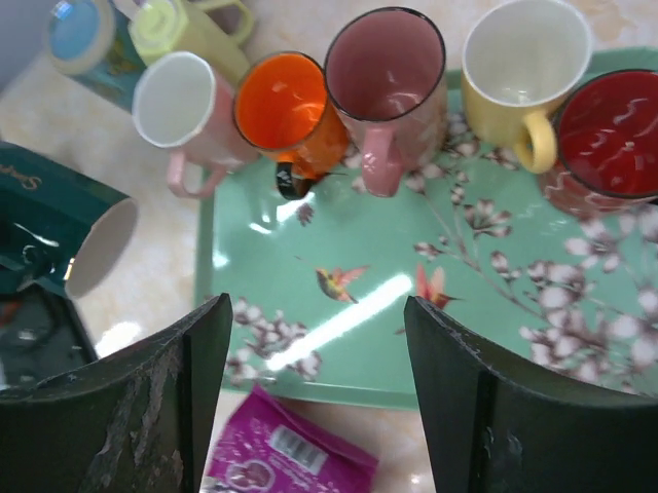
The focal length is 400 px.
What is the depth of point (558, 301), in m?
0.335
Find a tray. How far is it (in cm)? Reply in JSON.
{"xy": [560, 290], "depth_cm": 33.6}
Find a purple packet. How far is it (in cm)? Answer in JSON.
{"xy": [270, 449], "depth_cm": 33.1}
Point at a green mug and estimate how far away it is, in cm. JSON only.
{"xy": [67, 225], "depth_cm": 24.9}
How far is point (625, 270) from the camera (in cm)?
32.4
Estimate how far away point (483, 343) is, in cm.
9.9
